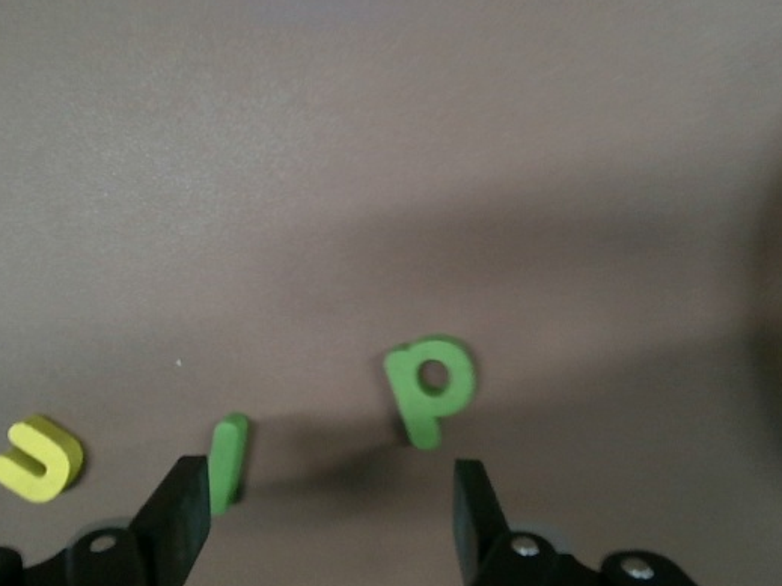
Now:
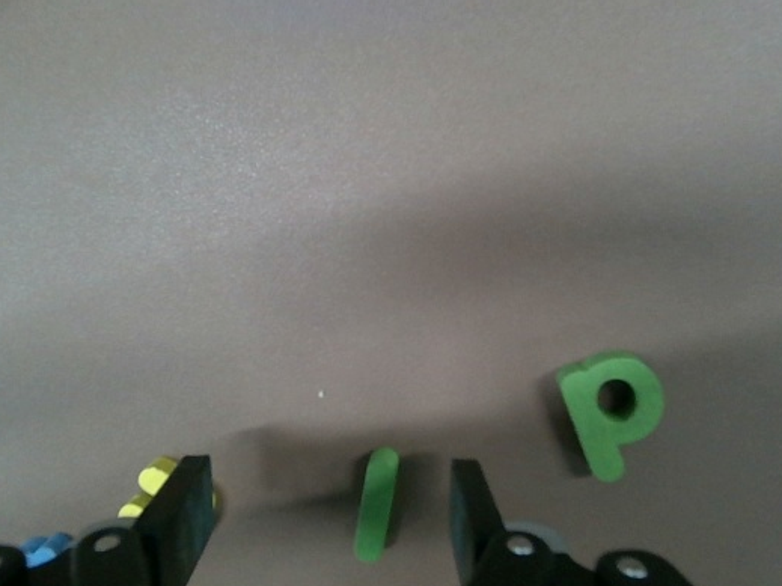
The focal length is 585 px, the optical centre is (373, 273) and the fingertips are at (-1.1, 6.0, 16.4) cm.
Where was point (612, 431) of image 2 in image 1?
[429, 405]
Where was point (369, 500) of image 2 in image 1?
[215, 460]
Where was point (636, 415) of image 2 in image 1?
[450, 391]
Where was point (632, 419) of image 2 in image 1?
[446, 395]
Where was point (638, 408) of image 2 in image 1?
[451, 386]
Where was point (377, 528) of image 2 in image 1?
[225, 485]
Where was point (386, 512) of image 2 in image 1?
[234, 472]
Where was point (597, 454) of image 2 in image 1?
[416, 425]
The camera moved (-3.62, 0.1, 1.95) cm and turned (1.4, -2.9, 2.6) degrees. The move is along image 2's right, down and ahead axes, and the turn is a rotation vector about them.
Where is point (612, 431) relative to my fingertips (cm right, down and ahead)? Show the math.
In image 1: (429, 405)
Lens distortion: small
Corrected for the turn = (429, 405) rotated by (-1.4, 2.9, -2.6) degrees = (466, 418)
Parallax in x = 466 - 612 = -146 px
Pixels from centre = 466 - 373 = 93 px
Depth = (focal length · move right - pixels from centre · move ahead) / parallax = (585 · (-3.62) - 93 · 1.95) / (-146) = (-2117.7 - 181.35) / (-146) = -2299.05 / (-146) = 15.7 cm
Right of the camera = (x - centre x) · depth / focal length = (612 - 373) · 15.7 / 585 = 6.4 cm
Down from the camera = (y - centre y) · depth / focal length = (431 - 273) · 15.7 / 585 = 4.2 cm
Offset = (right, down, depth) - fingertips = (6.4, 4.2, 15.7) - (-1.1, 6.0, 16.4) = (7.5, -1.8, -0.7) cm
If I closed now, would that point be between the fingertips? no
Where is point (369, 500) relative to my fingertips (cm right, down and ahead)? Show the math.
In image 1: (215, 460)
Lens distortion: small
Corrected for the turn = (215, 460) rotated by (-1.4, 2.9, -2.6) degrees = (254, 480)
Parallax in x = 254 - 369 = -115 px
Pixels from centre = 254 - 373 = -119 px
Depth = (focal length · move right - pixels from centre · move ahead) / parallax = (585 · (-3.62) - (-119) · 1.95) / (-115) = (-2117.7 - (-232.05)) / (-115) = -1885.65 / (-115) = 16.4 cm
Right of the camera = (x - centre x) · depth / focal length = (369 - 373) · 16.4 / 585 = -0.1 cm
Down from the camera = (y - centre y) · depth / focal length = (500 - 273) · 16.4 / 585 = 6.4 cm
Offset = (right, down, depth) - fingertips = (-0.1, 6.4, 16.4) - (-1.1, 6.0, 16.4) = (1.0, 0.4, 0.0) cm
If I closed now, would that point be between the fingertips? yes
